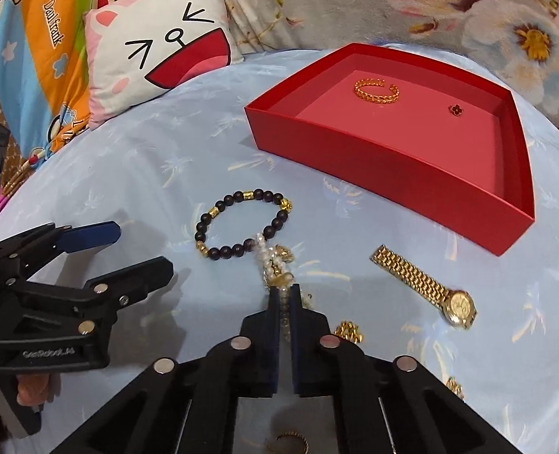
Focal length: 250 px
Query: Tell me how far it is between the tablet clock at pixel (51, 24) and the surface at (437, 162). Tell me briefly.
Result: I can't spot any tablet clock.
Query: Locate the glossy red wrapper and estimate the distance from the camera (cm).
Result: No glossy red wrapper in view, so I can't say.
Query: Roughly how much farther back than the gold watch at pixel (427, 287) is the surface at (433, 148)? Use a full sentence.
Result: The additional distance from the camera to the surface at (433, 148), beyond the gold watch at pixel (427, 287), is 7.3 cm.
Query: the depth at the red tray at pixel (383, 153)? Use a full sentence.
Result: The red tray at pixel (383, 153) appears at a camera distance of 14.4 cm.
